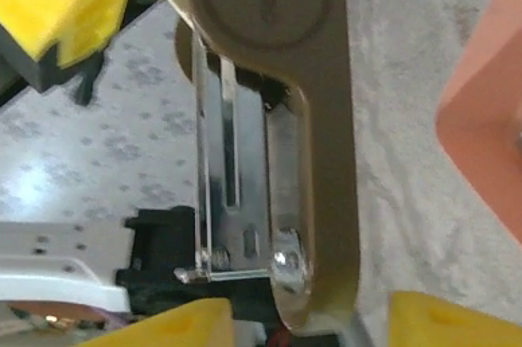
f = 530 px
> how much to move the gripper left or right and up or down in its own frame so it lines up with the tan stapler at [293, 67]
Left by 0.3 centimeters, up by 4.5 centimeters.
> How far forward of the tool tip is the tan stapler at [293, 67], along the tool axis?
0.6 centimeters.
